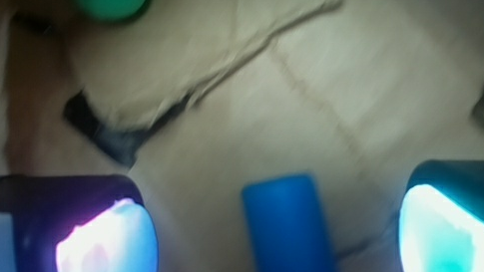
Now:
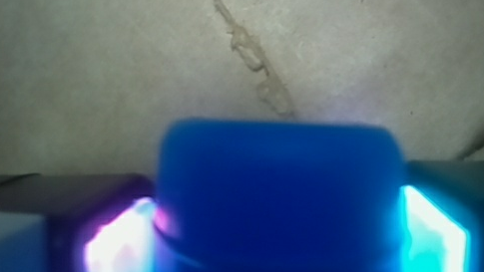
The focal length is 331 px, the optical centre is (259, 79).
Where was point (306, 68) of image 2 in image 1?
[370, 138]
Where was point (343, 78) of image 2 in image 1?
[386, 143]
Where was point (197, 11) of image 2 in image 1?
[324, 114]
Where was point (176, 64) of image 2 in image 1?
[316, 135]
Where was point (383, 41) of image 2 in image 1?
[403, 128]
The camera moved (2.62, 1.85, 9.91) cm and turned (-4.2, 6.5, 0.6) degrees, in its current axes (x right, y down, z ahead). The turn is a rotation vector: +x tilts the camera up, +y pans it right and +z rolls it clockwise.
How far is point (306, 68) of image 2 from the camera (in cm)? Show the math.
Match in image 1: (370, 138)
Lens distortion: small
Without the rotation = (370, 138) rotated by (4.2, -6.5, -0.6) degrees = (329, 111)
Disparity in y = 111 - 68 = 43 px
Pixels from centre = 111 - 79 = 32 px
Depth = (focal length * move down - pixels from centre * move ahead) / disparity = (331 * 1.85 - 32 * 9.91) / 43 = (612.35 - 317.12) / 43 = 295.23 / 43 = 6.9 cm
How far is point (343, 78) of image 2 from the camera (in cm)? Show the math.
Match in image 1: (386, 143)
Lens distortion: small
Without the rotation = (386, 143) rotated by (4.2, -6.5, -0.6) degrees = (344, 115)
Disparity in y = 115 - 78 = 37 px
Pixels from centre = 115 - 79 = 36 px
Depth = (focal length * move down - pixels from centre * move ahead) / disparity = (331 * 1.85 - 36 * 9.91) / 37 = (612.35 - 356.76) / 37 = 255.59 / 37 = 6.9 cm
